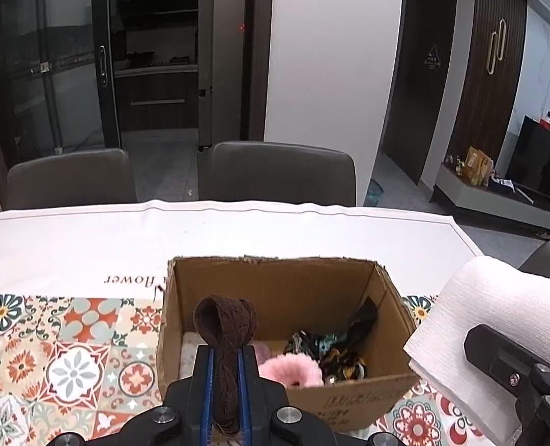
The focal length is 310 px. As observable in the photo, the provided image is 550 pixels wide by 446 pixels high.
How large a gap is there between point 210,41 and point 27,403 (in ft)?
5.363

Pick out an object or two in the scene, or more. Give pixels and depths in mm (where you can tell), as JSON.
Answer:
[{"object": "white cloth", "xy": [503, 301]}, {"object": "dark brown fabric band", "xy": [225, 324]}, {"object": "open cardboard box", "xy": [350, 400], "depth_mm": 236}]

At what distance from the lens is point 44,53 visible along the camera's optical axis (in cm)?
110.5

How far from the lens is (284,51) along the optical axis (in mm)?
1255

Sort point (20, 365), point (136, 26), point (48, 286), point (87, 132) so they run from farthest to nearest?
point (136, 26) → point (87, 132) → point (48, 286) → point (20, 365)

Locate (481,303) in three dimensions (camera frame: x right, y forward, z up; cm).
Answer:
(10.7, 13.0, -3.4)

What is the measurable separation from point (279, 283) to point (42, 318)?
37.9cm

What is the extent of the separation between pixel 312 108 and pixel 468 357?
1.448m

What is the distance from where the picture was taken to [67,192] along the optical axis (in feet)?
2.159

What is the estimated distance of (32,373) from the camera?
0.296m

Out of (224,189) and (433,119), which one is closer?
(224,189)

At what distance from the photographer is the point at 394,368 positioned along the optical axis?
0.292 meters

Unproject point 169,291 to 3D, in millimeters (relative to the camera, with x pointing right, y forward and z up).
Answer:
(-99, 277, -63)

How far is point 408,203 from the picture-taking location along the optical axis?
8.568ft

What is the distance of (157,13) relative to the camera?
2781 mm

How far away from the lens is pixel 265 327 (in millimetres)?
386

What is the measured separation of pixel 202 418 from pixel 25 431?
38.1 centimetres

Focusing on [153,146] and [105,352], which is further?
[153,146]
